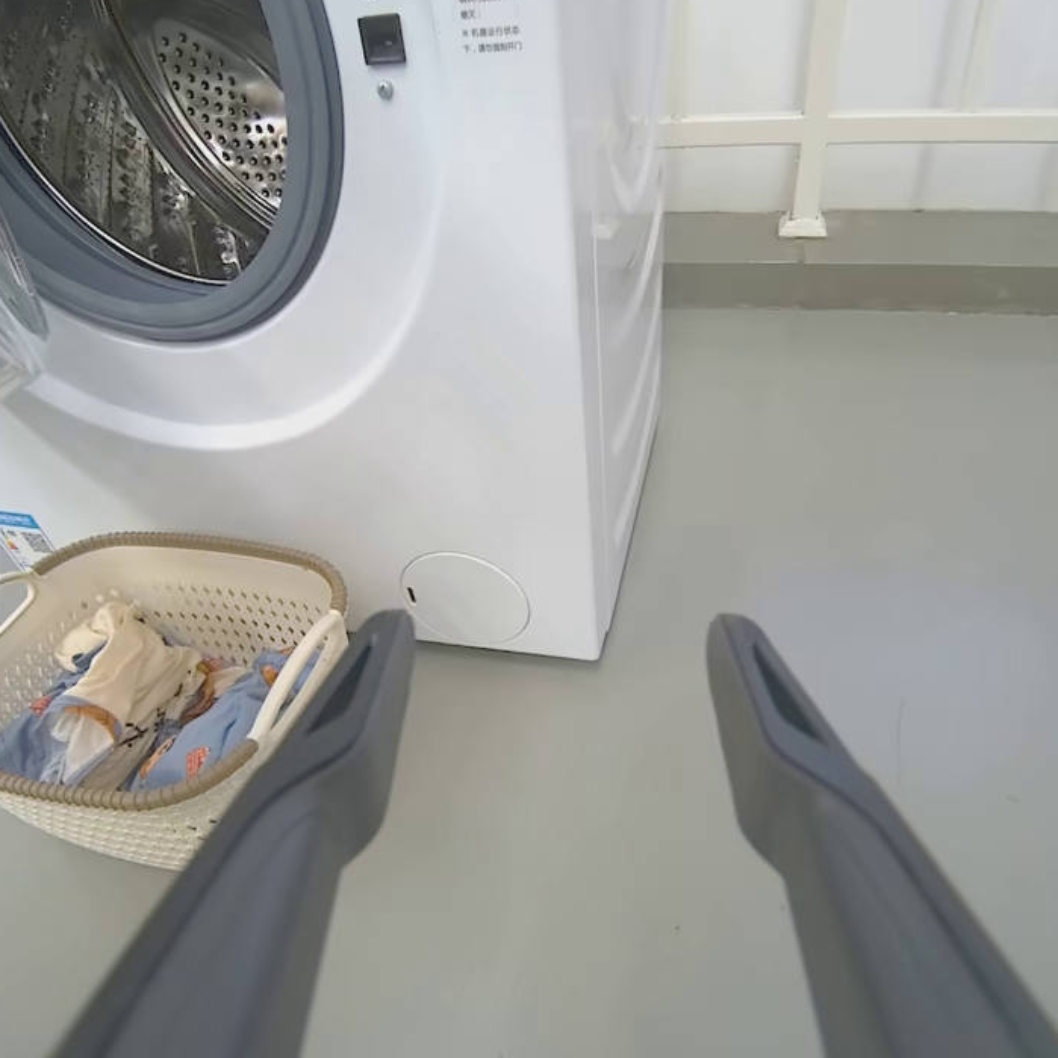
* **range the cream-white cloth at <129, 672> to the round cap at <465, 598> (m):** 0.245
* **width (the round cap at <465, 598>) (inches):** 4.0
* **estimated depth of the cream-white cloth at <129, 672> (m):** 0.531
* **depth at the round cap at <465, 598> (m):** 0.572
